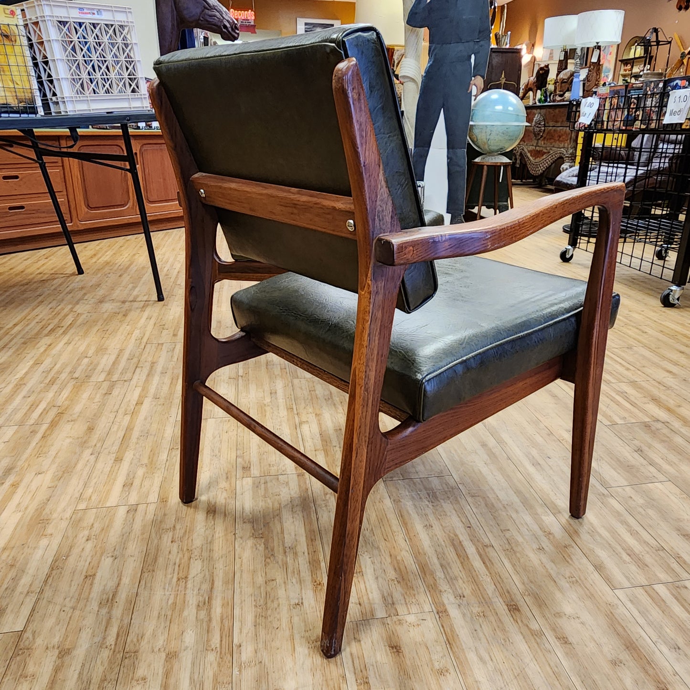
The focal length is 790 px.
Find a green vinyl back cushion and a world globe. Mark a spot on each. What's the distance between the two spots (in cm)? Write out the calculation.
Green vinyl back cushion: pixel (293, 141), depth ≈ 131.8 cm
World globe: pixel (497, 122), depth ≈ 350.4 cm
Gap across the image ≈ 100.4 cm
Depth gap = 350.4 − 131.8 = 218.6 cm
Distance = √(gap across the image² + depth gap²) = √(100.4² + 218.6²) = 240.6 cm
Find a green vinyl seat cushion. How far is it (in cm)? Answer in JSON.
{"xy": [430, 336], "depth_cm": 142.9}
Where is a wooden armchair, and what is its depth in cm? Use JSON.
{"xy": [387, 312], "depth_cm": 133.3}
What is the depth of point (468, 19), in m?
2.961
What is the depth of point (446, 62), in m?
3.037
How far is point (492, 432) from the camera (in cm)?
194.5
